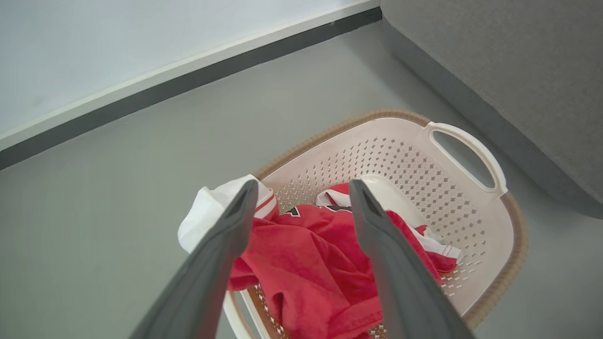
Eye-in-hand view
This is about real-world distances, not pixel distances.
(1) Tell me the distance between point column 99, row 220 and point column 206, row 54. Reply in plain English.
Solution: The vector from point column 99, row 220 to point column 206, row 54 has a length of 0.381m.
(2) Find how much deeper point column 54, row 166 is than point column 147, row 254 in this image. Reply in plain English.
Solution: Depth-wise, point column 54, row 166 exceeds point column 147, row 254 by 0.059m.
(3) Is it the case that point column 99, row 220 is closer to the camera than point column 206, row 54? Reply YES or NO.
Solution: YES
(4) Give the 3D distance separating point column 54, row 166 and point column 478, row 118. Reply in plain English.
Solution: As the crow flies, point column 54, row 166 to point column 478, row 118 is 0.812m.
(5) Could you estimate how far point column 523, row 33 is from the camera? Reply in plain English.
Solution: The photo places point column 523, row 33 at a depth of 0.271m.
